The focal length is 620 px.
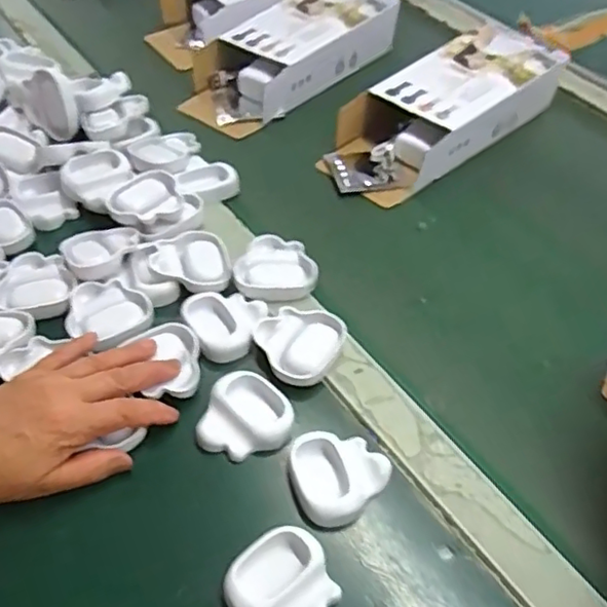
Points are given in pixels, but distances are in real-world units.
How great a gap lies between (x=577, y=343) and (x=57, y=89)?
1.690 feet

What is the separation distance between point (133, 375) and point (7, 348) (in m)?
0.10

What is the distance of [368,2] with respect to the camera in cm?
72.9

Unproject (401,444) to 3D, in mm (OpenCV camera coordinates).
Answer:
(65, 97, 412)

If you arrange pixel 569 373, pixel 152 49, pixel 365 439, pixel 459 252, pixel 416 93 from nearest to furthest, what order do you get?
pixel 365 439 < pixel 569 373 < pixel 459 252 < pixel 416 93 < pixel 152 49

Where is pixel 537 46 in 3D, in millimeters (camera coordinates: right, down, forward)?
(223, -238, 676)

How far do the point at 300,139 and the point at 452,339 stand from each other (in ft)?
0.92

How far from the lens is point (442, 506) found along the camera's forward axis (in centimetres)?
37.7

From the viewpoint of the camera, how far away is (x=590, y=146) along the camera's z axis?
653 millimetres

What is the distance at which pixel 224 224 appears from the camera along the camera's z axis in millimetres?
560

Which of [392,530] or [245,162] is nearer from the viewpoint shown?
[392,530]

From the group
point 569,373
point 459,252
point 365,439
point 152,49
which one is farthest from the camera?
point 152,49

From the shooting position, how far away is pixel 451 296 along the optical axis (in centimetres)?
50.9

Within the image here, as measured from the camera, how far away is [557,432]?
0.44 metres

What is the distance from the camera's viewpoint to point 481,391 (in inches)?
18.02

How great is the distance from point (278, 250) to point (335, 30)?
291mm

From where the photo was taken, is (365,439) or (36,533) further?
(365,439)

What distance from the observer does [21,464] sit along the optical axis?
35.0 cm

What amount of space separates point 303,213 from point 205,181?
0.09m

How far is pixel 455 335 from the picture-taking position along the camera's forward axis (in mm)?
485

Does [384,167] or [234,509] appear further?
[384,167]

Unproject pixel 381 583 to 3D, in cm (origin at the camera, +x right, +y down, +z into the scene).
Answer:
(4.6, 16.6, 34.3)

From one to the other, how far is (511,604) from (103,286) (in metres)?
0.37
